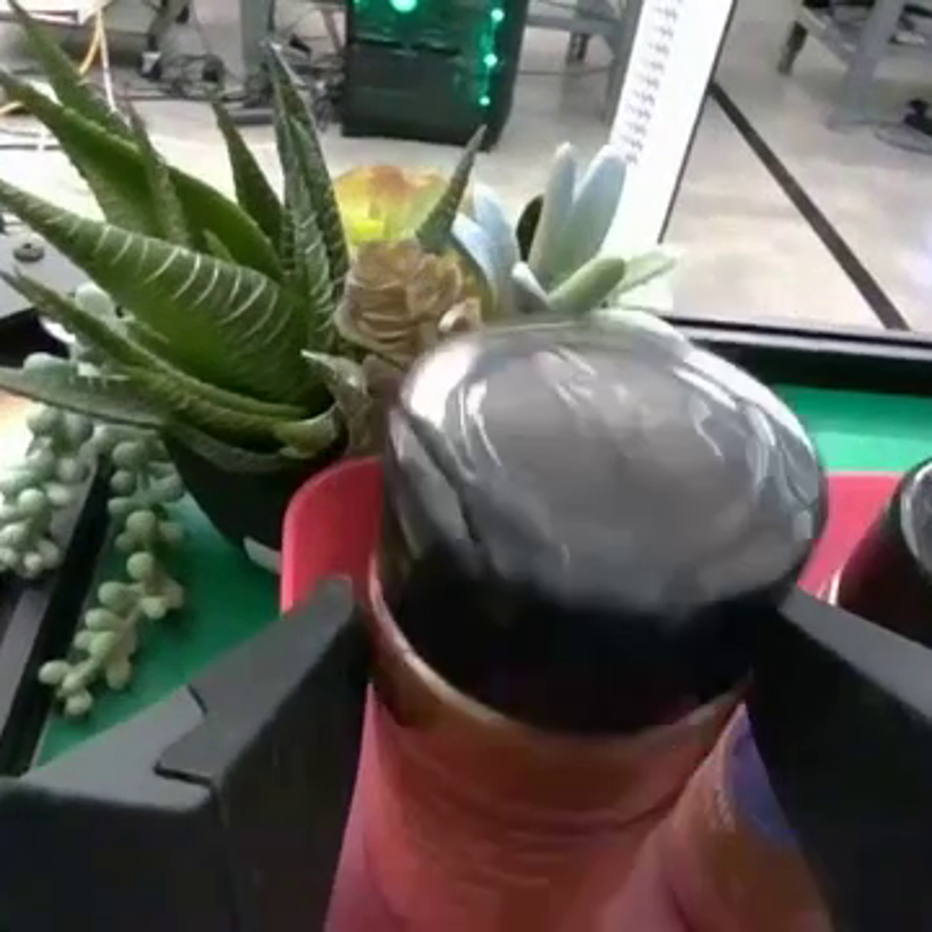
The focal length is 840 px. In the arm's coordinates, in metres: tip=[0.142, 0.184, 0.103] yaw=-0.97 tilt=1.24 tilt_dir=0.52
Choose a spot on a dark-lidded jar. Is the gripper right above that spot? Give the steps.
Dark-lidded jar: pixel (594, 560)
Going straight down, the gripper lands at: (551, 619)
Offset right in the picture: about -0.006 m (as if seen from straight overhead; perspective puts the point's pixel right of the landing spot)
Offset up in the picture: about -0.020 m (as if seen from straight overhead; perspective puts the point's pixel above the landing spot)
Picture right, in the arm's axes = (cos(yaw), sin(yaw)) = (cos(-0.97), sin(-0.97)) = (0.565, -0.825)
Picture up, in the arm's axes = (-sin(yaw), cos(yaw)) = (0.825, 0.565)
Move = offset right * picture right + offset up * picture up = -0.006 * (0.565, -0.825) + (-0.020) * (0.825, 0.565) = (-0.020, -0.006) m
Target = tip + move = (0.142, 0.184) + (-0.020, -0.006) = (0.122, 0.178) m
Length of the move = sqrt((-0.020)^2 + (-0.006)^2) = 0.021 m
Lined up (within 0.02 m)? 0.021 >= 0.02, so no
